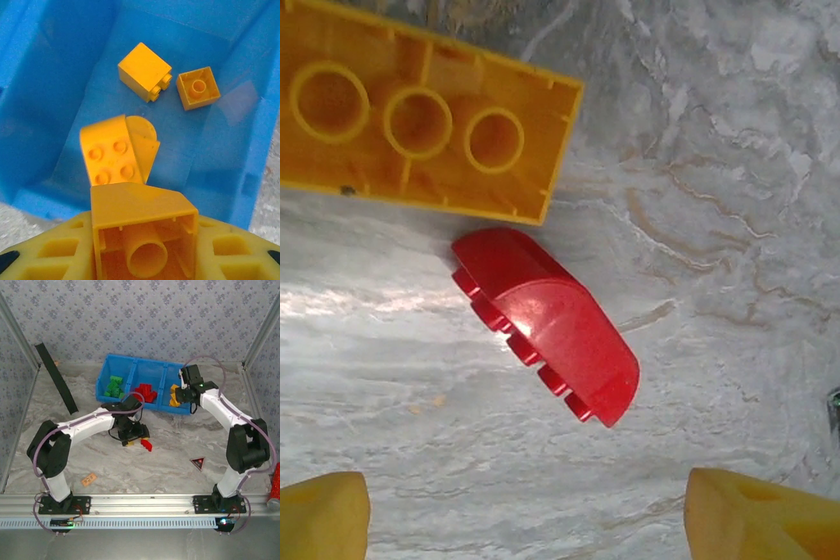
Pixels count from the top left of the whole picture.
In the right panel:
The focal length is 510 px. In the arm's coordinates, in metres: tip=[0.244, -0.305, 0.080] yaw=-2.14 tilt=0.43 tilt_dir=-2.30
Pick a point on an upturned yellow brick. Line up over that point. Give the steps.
Upturned yellow brick: pixel (396, 116)
Where the gripper would land: (429, 329)
Gap right in the picture ≈ -0.006 m
Gap up in the picture ≈ 0.061 m
Picture right, in the arm's axes = (cos(yaw), sin(yaw)) = (cos(-2.14), sin(-2.14)) = (-0.539, -0.842)
Picture up, in the arm's axes = (-sin(yaw), cos(yaw)) = (0.842, -0.539)
Move = gap right * picture right + gap up * picture up = -0.006 * (-0.539, -0.842) + 0.061 * (0.842, -0.539) = (0.055, -0.028) m
Goal = tip + move = (0.244, -0.305) + (0.055, -0.028) = (0.299, -0.333) m
Length of the move = sqrt(0.055^2 + (-0.028)^2) = 0.062 m
Already lined up (within 0.02 m)? 0.062 >= 0.02, so no
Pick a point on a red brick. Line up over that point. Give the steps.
Red brick: pixel (544, 322)
Where the gripper would land: (429, 329)
Gap right in the picture ≈ 0.022 m
Gap up in the picture ≈ 0.014 m
Picture right, in the arm's axes = (cos(yaw), sin(yaw)) = (cos(-2.14), sin(-2.14)) = (-0.539, -0.842)
Picture up, in the arm's axes = (-sin(yaw), cos(yaw)) = (0.842, -0.539)
Move = gap right * picture right + gap up * picture up = 0.022 * (-0.539, -0.842) + 0.014 * (0.842, -0.539) = (0.000, -0.026) m
Goal = tip + move = (0.244, -0.305) + (0.000, -0.026) = (0.244, -0.331) m
Length of the move = sqrt(0.000^2 + (-0.026)^2) = 0.026 m
Already lined up (within 0.02 m)? 0.026 >= 0.02, so no
